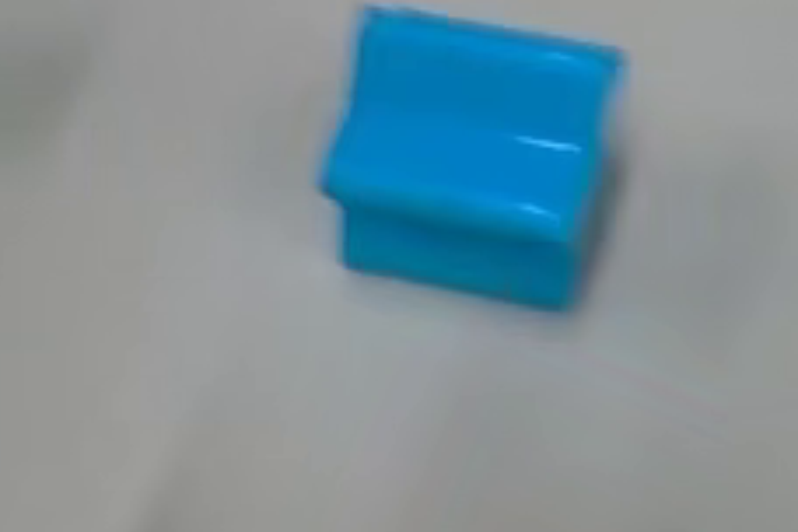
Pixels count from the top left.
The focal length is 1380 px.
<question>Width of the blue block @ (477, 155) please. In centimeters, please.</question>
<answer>~3 cm</answer>
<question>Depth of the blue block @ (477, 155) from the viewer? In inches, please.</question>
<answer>~6 in</answer>
